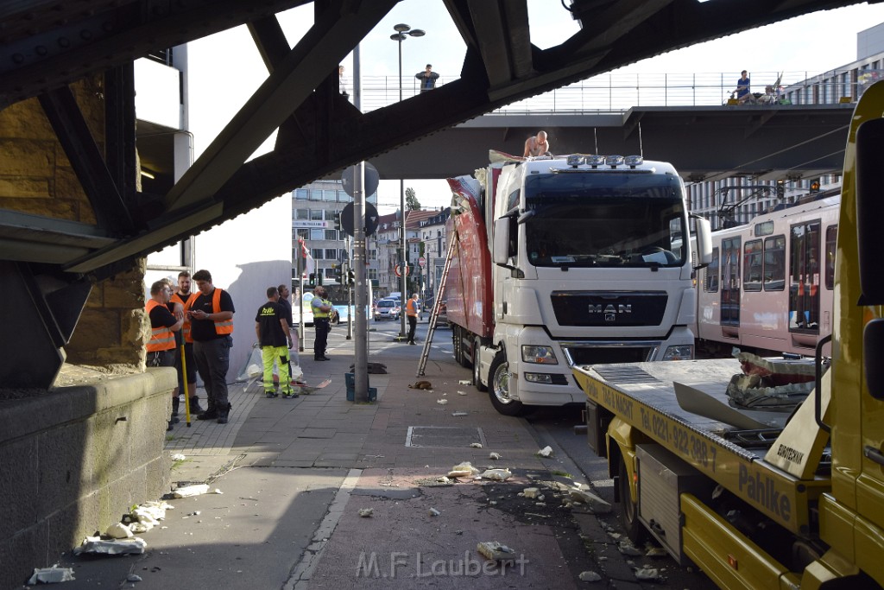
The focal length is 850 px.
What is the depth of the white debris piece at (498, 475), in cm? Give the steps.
Edges: (481, 475), (512, 474)
True span: about 26.7 cm
Span in the image = sqrt((512 - 481)^2 + (475 - 474)^2) = 31 px
Distance from the camera = focal length * true span / span in the image = 850 * 26.7 / 31 = 732.1 cm
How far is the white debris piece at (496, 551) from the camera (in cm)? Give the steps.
Edges: (477, 551), (514, 551)
True span: about 22.1 cm
Span in the image = 514 - 477 = 37 px
Distance from the camera = focal length * true span / span in the image = 850 * 22.1 / 37 = 507.7 cm
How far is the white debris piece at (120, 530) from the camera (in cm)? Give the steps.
Edges: (104, 533), (133, 533)
True span: about 18.6 cm
Span in the image = 133 - 104 = 29 px
Distance from the camera = focal length * true span / span in the image = 850 * 18.6 / 29 = 545.2 cm
